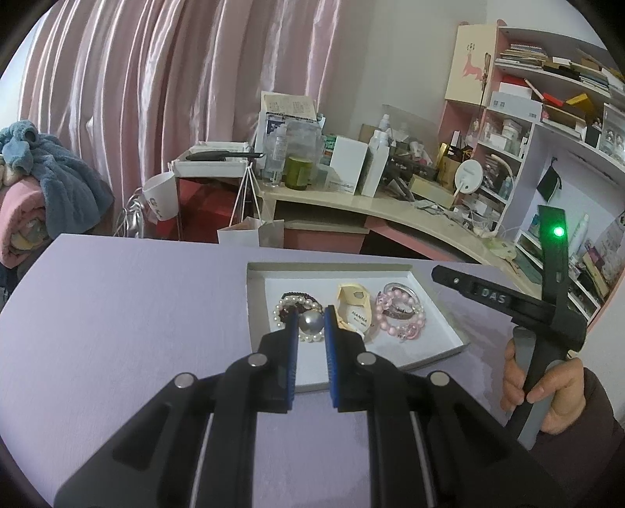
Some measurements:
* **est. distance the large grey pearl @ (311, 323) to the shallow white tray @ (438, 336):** 28.7 centimetres.
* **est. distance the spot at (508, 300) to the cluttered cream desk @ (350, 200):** 68.0 centimetres.
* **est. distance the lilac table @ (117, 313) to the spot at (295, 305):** 24.7 centimetres.
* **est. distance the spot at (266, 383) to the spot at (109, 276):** 36.2 centimetres.
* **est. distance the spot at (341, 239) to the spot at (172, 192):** 56.2 centimetres.
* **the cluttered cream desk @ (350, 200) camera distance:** 78.1 centimetres.
